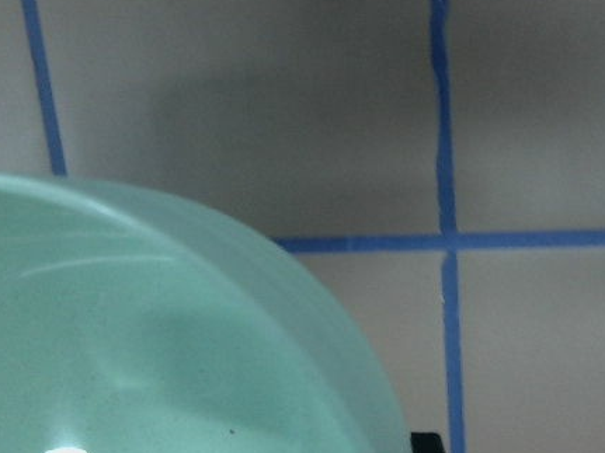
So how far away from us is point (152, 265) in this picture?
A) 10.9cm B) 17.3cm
B
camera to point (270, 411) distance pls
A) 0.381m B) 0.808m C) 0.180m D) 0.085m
C
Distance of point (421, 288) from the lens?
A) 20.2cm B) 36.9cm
B
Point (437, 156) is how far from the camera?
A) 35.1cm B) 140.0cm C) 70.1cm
A
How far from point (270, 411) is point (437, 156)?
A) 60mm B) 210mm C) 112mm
B
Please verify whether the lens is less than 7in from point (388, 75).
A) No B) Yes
A
